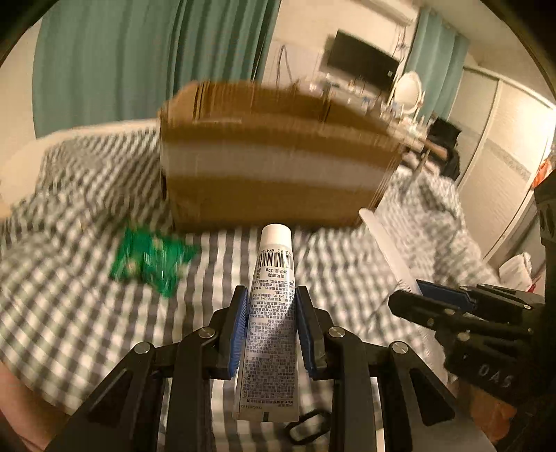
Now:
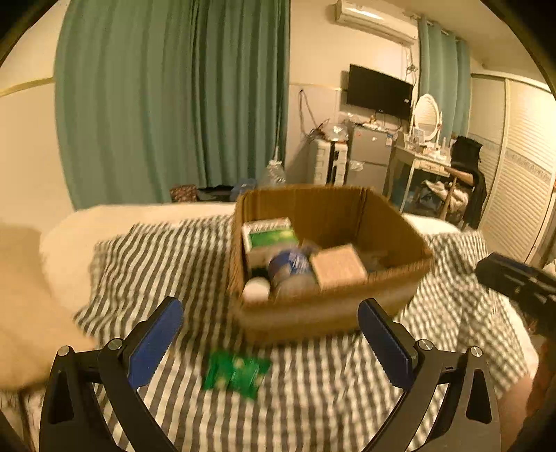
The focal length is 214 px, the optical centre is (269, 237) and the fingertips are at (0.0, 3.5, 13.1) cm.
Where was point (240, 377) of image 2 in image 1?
[157, 263]
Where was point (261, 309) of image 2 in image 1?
[187, 135]
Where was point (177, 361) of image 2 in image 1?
[90, 239]
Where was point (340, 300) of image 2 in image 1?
[287, 149]
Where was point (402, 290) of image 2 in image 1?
[367, 171]
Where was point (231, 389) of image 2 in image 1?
[143, 278]
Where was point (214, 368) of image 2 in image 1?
[128, 247]
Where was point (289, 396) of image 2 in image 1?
[217, 291]
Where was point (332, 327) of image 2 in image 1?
[279, 208]
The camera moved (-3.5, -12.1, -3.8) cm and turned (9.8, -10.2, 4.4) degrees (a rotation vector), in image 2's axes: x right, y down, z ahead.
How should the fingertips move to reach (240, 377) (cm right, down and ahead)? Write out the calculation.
Same point in image 1: (157, 263)
Lens distortion: too large to triangulate
Estimated depth: about 23.8 cm
Right of the camera: about -3.8 cm
Down from the camera: about 18.4 cm
Offset = (right, down, depth) - fingertips = (-3.8, 18.4, 23.8) - (0.0, 3.5, 13.1) = (-3.8, 14.9, 10.7) cm
Would the fingertips close on that exact spot? no
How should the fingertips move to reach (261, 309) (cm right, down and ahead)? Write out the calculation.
Same point in image 1: (187, 135)
Lens distortion: too large to triangulate
Estimated depth: about 20.9 cm
Right of the camera: about -0.8 cm
Down from the camera: about 7.2 cm
Offset = (right, down, depth) - fingertips = (-0.8, 7.2, 20.9) - (0.0, 3.5, 13.1) = (-0.8, 3.7, 7.8) cm
Would the fingertips close on that exact spot? no
